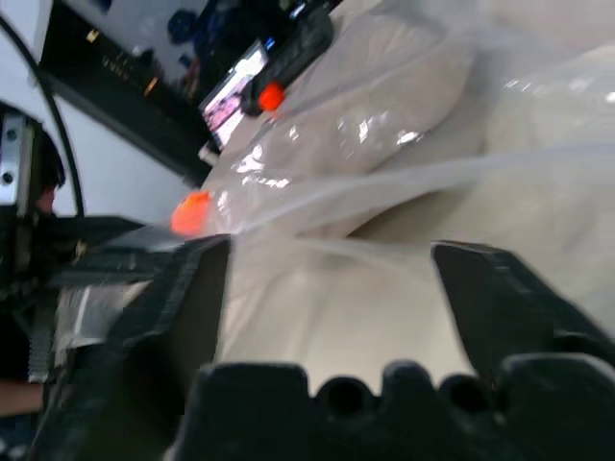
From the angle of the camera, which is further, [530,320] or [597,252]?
[597,252]

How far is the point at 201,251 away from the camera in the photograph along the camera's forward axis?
3.28 inches

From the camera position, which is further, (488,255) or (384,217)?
(384,217)

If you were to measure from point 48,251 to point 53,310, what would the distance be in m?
0.027

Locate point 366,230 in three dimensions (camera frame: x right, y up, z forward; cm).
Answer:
(4.1, -0.2, 25.5)

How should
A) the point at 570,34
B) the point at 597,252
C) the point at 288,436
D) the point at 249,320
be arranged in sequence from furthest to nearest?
the point at 249,320
the point at 570,34
the point at 597,252
the point at 288,436

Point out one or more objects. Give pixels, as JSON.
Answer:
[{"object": "pale dome", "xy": [384, 91]}]

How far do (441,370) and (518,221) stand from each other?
0.079 metres

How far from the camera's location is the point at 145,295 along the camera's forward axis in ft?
0.233

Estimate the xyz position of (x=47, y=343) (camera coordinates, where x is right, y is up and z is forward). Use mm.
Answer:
(-117, -53, 172)

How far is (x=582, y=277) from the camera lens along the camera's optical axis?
5.83 inches

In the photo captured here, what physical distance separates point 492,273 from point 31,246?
0.184 m

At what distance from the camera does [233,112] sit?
1.070 meters

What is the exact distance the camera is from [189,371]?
7.3 centimetres

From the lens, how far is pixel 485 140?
22.2 cm

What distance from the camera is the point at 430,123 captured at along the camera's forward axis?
9.03 inches

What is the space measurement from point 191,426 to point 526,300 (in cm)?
5.9

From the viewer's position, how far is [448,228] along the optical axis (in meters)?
0.206
